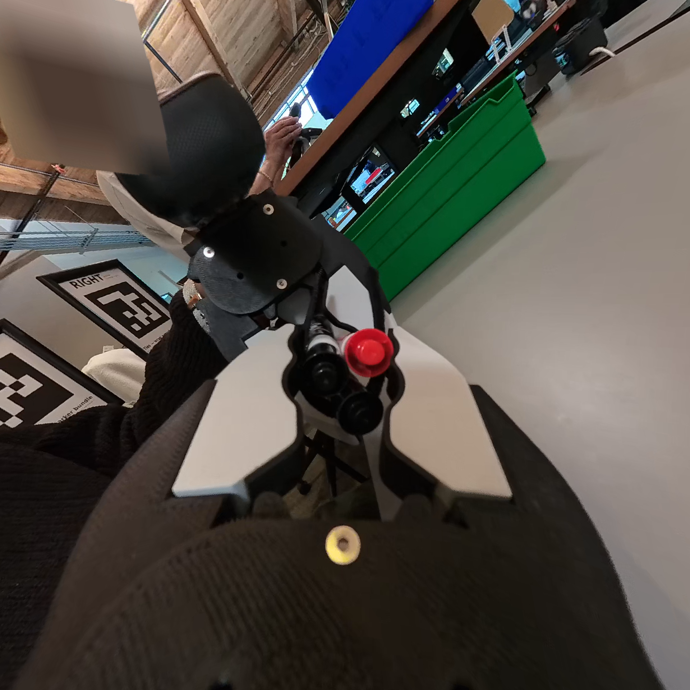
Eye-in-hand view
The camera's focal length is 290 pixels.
Weighing the spot at pixel <134, 334> against the spot at pixel <73, 220> for camera distance, the nearer is the spot at pixel <134, 334>.
The camera depth at the spot at pixel <91, 447> is 282 millimeters.
Taking depth into account, the spot at pixel <73, 220> and the spot at pixel <290, 587> are 5460 millimeters apart.
In camera coordinates, the spot at pixel <197, 93> has a depth of 80 millimeters.
Comparing the spot at pixel <41, 301> and the spot at pixel <616, 177>, the more distant object is the spot at pixel <41, 301>.
